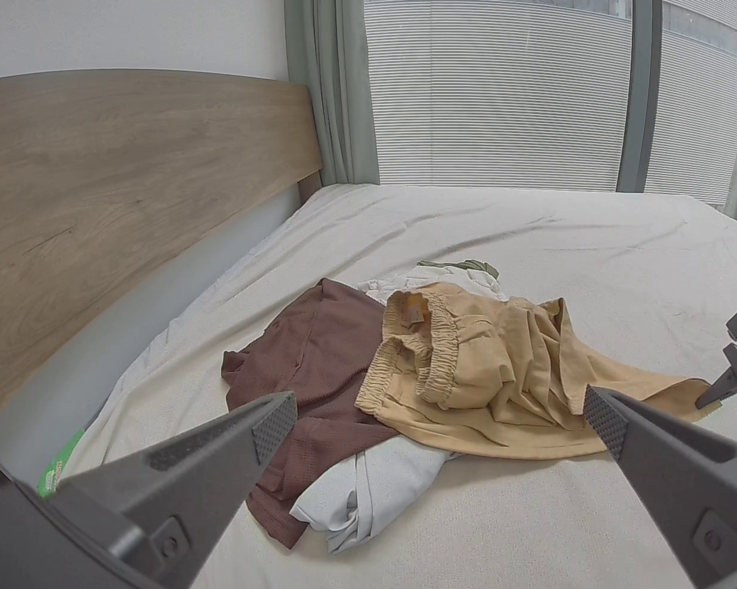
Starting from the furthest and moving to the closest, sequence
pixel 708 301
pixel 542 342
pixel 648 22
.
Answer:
pixel 648 22
pixel 708 301
pixel 542 342

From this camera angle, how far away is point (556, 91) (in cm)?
107.5

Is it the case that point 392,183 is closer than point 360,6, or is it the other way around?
point 360,6

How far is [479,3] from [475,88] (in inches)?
16.32

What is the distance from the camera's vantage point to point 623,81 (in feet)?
3.109

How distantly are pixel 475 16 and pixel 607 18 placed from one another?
68.7 centimetres

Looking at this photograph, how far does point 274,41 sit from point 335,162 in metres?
0.592

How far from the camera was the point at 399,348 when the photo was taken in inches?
15.20

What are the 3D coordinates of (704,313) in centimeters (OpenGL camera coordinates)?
(66.6, -7.5, -39.7)

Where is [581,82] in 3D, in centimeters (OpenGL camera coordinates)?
(99.8, 100.9, -101.8)

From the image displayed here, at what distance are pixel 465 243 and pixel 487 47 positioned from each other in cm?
106.5

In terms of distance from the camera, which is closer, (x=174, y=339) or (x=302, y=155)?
(x=174, y=339)

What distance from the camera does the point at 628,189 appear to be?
117.3 cm

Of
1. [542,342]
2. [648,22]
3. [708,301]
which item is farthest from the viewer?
[648,22]

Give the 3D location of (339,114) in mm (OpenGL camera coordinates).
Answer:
(-154, 777, -1220)

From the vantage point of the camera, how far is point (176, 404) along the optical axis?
0.427m

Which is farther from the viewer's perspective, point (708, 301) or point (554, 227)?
point (554, 227)

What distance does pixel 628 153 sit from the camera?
1106 millimetres

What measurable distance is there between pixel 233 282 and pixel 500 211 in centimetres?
85.1

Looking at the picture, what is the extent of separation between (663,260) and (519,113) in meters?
1.002

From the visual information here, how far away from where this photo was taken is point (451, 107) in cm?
123.5

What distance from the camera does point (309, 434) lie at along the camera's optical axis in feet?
1.033

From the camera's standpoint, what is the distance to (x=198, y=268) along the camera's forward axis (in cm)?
71.9
